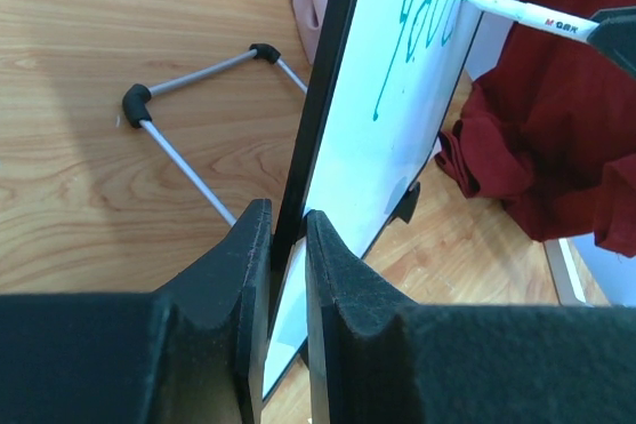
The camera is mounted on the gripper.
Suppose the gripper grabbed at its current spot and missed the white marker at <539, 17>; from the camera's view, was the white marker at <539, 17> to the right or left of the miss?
right
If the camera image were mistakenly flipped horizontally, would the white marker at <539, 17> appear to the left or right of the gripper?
left
